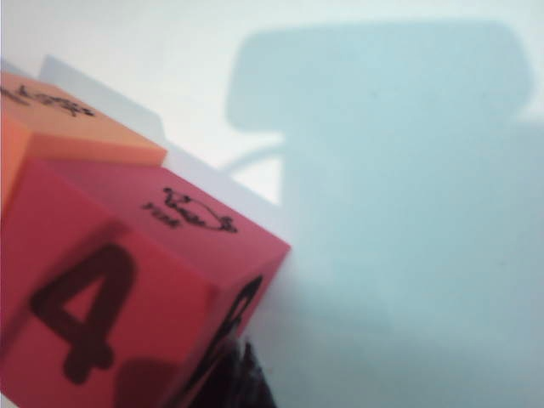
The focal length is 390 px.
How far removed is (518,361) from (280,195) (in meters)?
0.079

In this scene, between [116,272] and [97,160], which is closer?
[116,272]

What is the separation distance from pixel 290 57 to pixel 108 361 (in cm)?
9.1

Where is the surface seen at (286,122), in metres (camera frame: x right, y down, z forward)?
(0.003, -0.024, 0.116)

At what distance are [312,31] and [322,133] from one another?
0.096ft

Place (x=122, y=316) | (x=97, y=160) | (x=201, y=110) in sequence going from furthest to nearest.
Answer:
1. (x=201, y=110)
2. (x=97, y=160)
3. (x=122, y=316)

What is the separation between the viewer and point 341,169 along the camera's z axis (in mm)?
112

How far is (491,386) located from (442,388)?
0.013 metres

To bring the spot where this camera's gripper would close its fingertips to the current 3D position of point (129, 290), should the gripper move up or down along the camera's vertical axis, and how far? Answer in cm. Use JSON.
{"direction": "up", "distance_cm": 2.1}

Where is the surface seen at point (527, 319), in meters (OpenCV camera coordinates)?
(0.066, 0.031, 0.102)

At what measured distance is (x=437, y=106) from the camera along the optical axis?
104 millimetres

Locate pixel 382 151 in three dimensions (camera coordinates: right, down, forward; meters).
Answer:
(0.030, -0.014, 0.109)

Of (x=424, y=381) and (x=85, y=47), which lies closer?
(x=424, y=381)

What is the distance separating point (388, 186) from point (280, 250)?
0.116ft

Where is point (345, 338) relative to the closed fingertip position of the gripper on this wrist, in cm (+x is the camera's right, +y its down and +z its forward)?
(2.9, 0.3, 1.9)

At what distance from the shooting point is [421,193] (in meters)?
0.107

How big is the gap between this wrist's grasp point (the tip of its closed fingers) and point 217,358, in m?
0.009

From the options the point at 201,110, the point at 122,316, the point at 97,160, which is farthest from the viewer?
the point at 201,110

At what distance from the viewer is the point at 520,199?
0.329 feet

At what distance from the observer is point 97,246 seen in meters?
0.075

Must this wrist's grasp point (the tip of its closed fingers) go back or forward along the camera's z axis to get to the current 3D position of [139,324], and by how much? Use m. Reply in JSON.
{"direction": "back", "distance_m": 0.022}

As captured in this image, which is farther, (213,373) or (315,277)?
(315,277)

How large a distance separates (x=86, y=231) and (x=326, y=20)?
0.278 feet

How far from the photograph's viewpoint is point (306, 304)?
0.386ft

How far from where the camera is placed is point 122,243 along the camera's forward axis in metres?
0.074

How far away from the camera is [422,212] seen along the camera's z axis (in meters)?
0.107

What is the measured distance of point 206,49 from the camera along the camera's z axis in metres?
0.121
